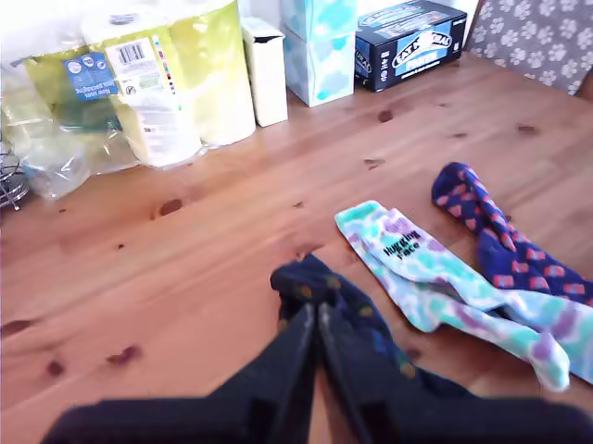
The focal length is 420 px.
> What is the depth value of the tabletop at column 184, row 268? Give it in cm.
53.2 centimeters or so.
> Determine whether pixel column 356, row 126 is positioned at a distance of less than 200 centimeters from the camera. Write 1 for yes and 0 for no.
1
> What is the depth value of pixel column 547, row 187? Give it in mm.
Approximately 590 millimeters.
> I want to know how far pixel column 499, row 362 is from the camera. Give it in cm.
It's 41.5 centimeters away.
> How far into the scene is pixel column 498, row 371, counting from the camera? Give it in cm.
Pixel column 498, row 371 sits about 40.8 centimeters away.
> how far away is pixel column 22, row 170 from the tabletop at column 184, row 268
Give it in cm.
It comes to 30.6 centimeters.
